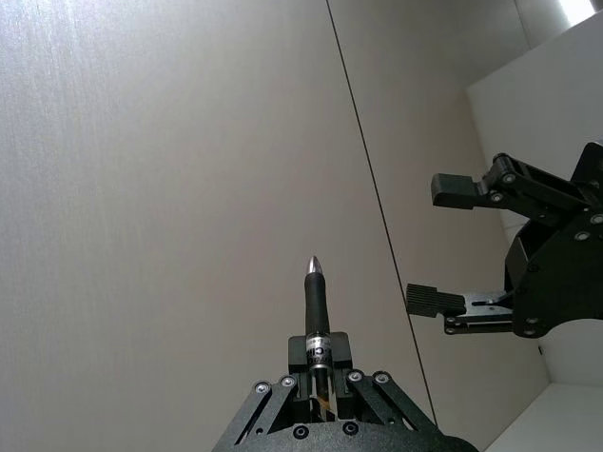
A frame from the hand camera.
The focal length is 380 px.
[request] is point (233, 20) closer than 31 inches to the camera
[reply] Yes.
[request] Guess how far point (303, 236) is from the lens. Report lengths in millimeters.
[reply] 487 millimeters.
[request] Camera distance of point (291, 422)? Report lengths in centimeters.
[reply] 14.6 centimeters.
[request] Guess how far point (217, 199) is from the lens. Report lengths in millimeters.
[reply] 424 millimeters.
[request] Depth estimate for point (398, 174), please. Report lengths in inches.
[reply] 25.2 inches.
